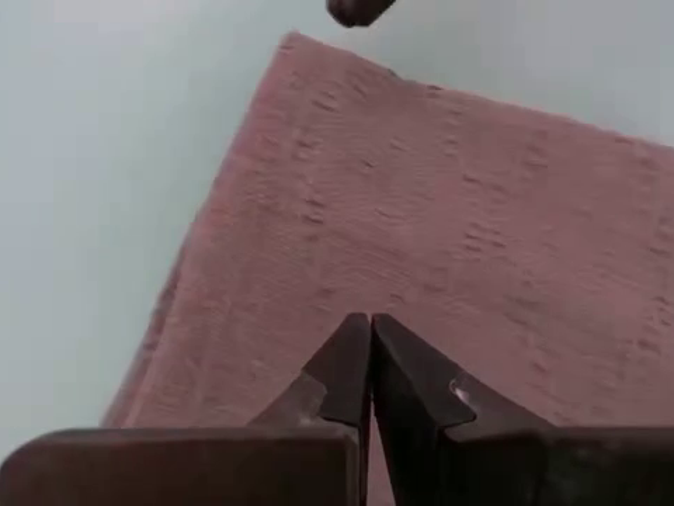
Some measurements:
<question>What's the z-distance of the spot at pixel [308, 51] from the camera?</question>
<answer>Approximately 0.184 meters</answer>
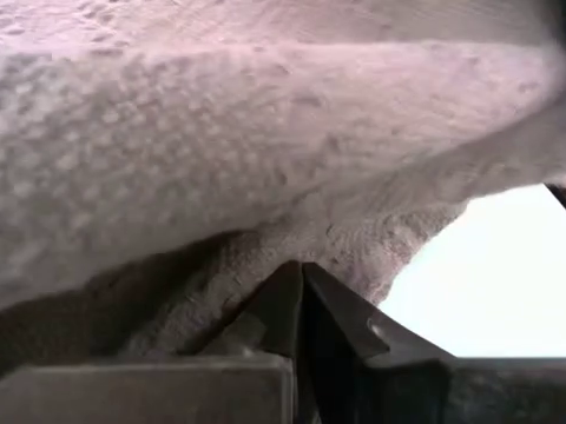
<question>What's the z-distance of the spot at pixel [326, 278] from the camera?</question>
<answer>Approximately 0.094 meters</answer>
